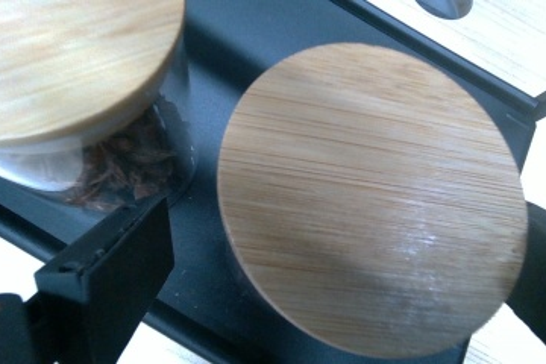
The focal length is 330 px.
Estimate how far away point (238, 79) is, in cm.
16.7
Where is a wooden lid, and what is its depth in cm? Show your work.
Pixel: (373, 207)
Endpoints: (254, 83), (488, 317)
Span in the image = √((488 − 254)² + (317 − 83)²) = 331 px
Real span ≈ 6.6 cm
Distance = focal length × real span / span in the image = 330 × 6.6 / 331 = 6.6 cm
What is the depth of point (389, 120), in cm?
7.3
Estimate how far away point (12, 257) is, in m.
0.136
